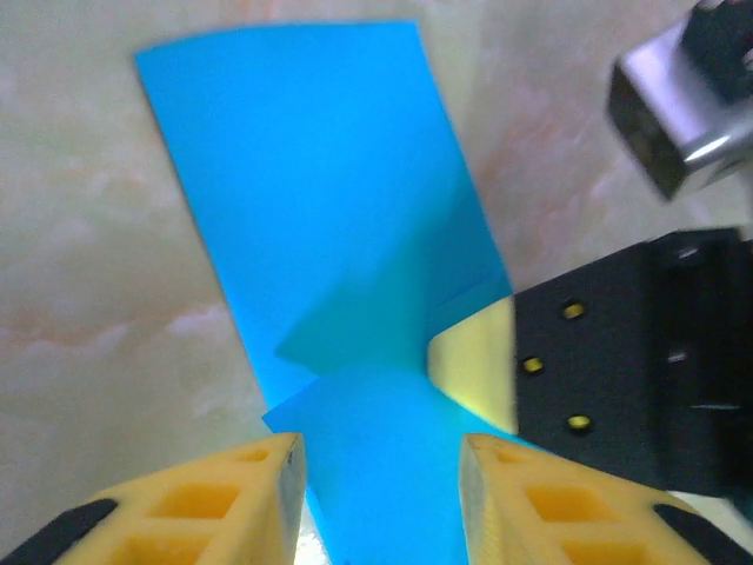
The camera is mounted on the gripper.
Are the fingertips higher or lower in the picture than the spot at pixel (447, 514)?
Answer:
higher
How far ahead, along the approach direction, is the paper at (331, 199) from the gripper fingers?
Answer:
0.072 metres
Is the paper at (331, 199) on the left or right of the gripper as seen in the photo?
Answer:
left
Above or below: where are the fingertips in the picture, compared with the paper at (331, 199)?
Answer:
below
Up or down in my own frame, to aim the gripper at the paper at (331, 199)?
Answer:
up
